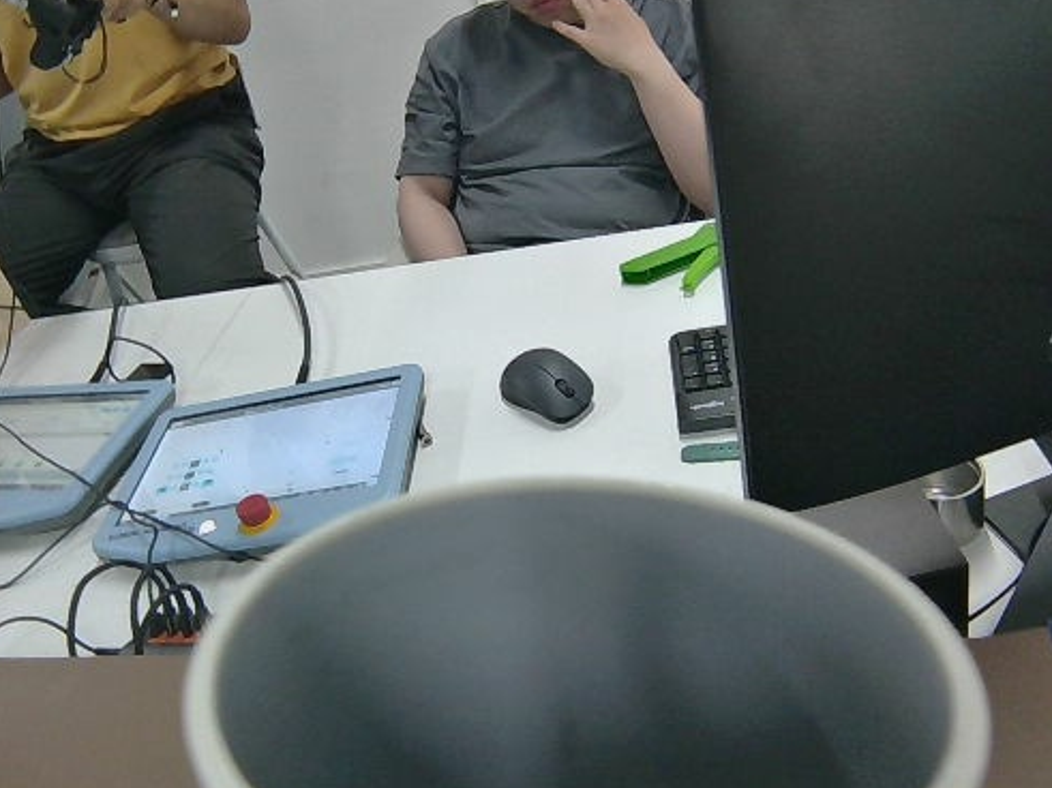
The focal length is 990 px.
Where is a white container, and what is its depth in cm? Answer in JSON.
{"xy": [585, 679], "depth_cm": 14.7}
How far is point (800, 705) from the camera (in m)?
0.129
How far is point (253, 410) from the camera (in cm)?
102.6
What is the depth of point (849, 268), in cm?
47.9
